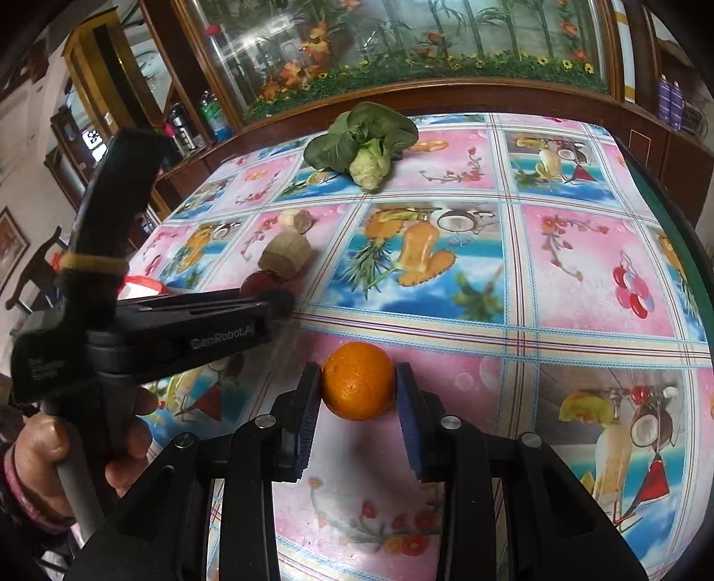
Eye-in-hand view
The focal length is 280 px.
1. What's the distance from my viewpoint to the point at <402, 168>? Tell me briefly.
The point at <402, 168> is at a depth of 283 millimeters.
2. Say the depth of the point at <343, 161>. Tell me briefly.
The point at <343, 161> has a depth from the camera of 259 millimeters.
3. depth of the point at <418, 401>
Tell me briefly.
From where the picture was taken, the point at <418, 401> is about 86 millimeters away.
4. Please report the distance between the lens and the point at <208, 338>. Tell me briefly.
The point at <208, 338> appears at a camera distance of 90 millimeters.
